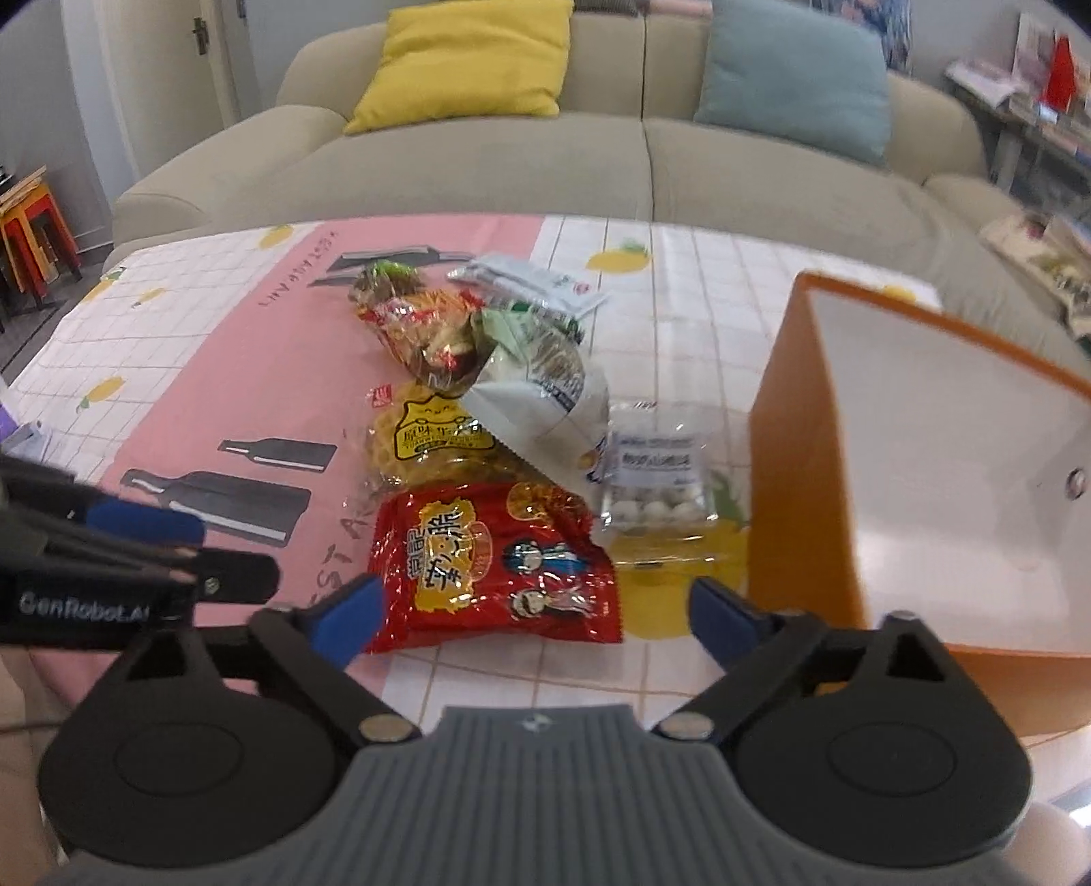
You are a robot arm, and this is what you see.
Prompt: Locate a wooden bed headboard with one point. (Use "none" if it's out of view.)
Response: none

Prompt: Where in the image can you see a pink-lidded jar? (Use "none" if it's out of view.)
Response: none

